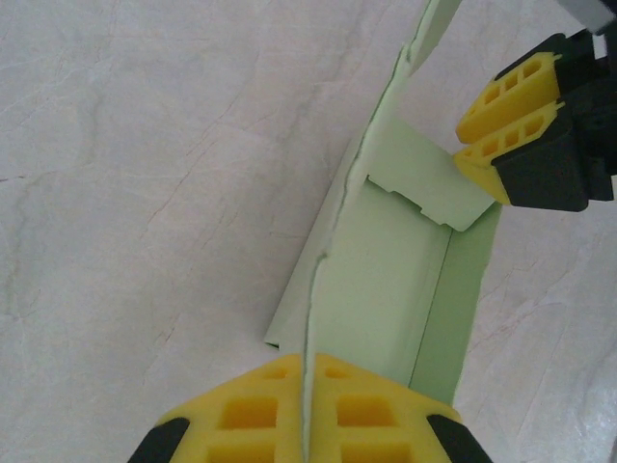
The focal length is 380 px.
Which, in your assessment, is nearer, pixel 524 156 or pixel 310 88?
pixel 524 156

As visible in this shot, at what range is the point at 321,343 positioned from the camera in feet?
0.743

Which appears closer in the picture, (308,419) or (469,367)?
(308,419)

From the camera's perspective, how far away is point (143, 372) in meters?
0.194

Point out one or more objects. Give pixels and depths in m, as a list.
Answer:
- paper box [386,280]: 0.247 m

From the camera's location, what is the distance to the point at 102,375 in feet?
0.616

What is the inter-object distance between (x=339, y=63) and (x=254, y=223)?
138 mm

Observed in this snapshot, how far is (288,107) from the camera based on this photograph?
0.253 m

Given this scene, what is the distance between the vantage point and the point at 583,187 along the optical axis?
0.184 m

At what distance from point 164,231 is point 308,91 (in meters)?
0.136

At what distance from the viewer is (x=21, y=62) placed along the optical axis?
0.200m

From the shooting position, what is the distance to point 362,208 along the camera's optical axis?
254mm

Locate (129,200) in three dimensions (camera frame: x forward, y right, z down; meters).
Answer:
(0.207, -0.095, -0.018)

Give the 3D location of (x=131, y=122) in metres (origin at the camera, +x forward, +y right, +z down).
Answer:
(0.215, -0.098, -0.063)

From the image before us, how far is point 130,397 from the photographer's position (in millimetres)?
190

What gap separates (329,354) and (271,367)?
15.3cm

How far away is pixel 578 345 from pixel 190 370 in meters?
0.309

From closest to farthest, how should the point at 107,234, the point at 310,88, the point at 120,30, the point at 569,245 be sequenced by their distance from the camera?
the point at 107,234 < the point at 120,30 < the point at 310,88 < the point at 569,245
